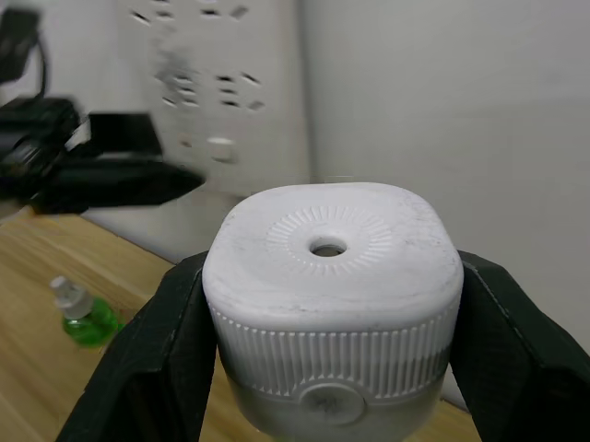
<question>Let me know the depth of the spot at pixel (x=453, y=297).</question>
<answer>The distance between the lens and the spot at pixel (x=453, y=297) is 67 millimeters.</answer>
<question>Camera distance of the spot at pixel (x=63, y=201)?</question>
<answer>The camera's distance to the spot at pixel (x=63, y=201) comes out to 178 millimeters.</answer>
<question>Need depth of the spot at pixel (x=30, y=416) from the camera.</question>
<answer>From the lens, the spot at pixel (x=30, y=416) is about 287 millimeters away.</answer>
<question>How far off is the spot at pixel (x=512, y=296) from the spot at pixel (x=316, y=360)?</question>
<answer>The direct distance between the spot at pixel (x=316, y=360) and the spot at pixel (x=512, y=296) works out to 39 millimeters.</answer>
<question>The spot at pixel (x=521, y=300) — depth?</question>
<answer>Looking through the camera, the spot at pixel (x=521, y=300) is about 67 millimeters away.</answer>
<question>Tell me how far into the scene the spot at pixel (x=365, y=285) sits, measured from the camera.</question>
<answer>The camera sees the spot at pixel (x=365, y=285) at a depth of 68 millimeters.</answer>
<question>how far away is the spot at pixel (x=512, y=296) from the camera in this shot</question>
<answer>The depth at the spot at pixel (x=512, y=296) is 69 millimeters.</answer>
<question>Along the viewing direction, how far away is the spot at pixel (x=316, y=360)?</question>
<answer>The spot at pixel (x=316, y=360) lies at roughly 66 millimeters from the camera.</answer>
